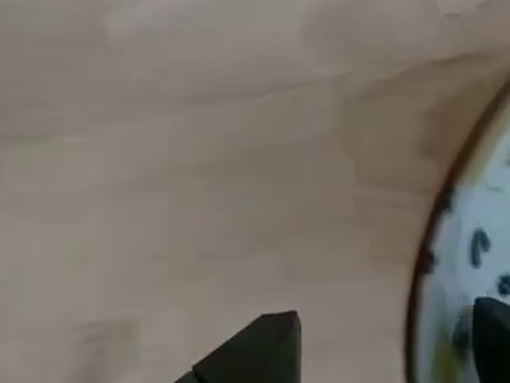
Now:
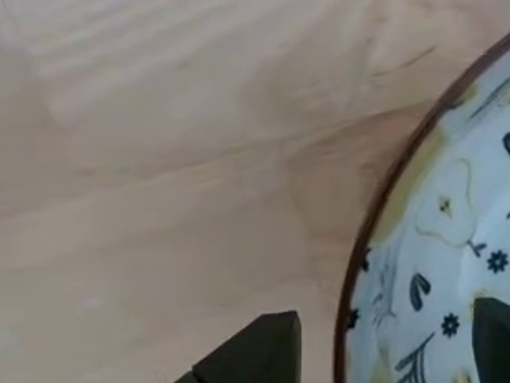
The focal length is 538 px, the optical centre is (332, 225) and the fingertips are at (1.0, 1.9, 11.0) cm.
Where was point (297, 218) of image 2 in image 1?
[352, 161]
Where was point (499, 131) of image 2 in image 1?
out of view
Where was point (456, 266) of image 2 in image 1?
out of view
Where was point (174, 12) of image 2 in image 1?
out of view
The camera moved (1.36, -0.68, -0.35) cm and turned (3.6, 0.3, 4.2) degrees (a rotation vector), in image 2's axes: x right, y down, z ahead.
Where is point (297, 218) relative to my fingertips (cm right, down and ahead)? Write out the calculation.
Match in image 1: (352, 161)
Lens distortion: small
Corrected for the turn = (352, 161) rotated by (-3.6, -0.3, -4.2) degrees = (346, 194)
Parallax in x = 346 − 297 = 49 px
Pixels from centre = 346 − 332 = 14 px
Depth = (focal length × move right − pixels from centre × move ahead) / parallax = (538 × 1.36 − 14 × (-0.35)) / 49 = (731.68 − (-4.9)) / 49 = 736.58 / 49 = 15.0 cm
Right of the camera = (x − centre x) × depth / focal length = (297 − 332) × 15.0 / 538 = -1.0 cm
Down from the camera = (y − centre y) × depth / focal length = (218 − 225) × 15.0 / 538 = -0.2 cm
From the fingertips = (right, down, depth) − fingertips = (-1.0, -0.2, 15.0) − (1.0, 1.9, 11.0) = (-2.0, -2.1, 4.0) cm
Between the fingers? no
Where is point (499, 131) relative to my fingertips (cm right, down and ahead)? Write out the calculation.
Match in image 1: out of view, so can't triangulate
Depth ≈ 11.7 cm
Right of the camera = (x − centre x) × depth / focal length = (499 − 332) × 11.7 / 538 = 3.6 cm
Down from the camera = (y − centre y) × depth / focal length = (131 − 225) × 11.7 / 538 = -2.0 cm
From the fingertips = (right, down, depth) − fingertips = (3.6, -2.0, 11.7) − (1.0, 1.9, 11.0) = (2.6, -3.9, 0.7) cm
Between the fingers? no
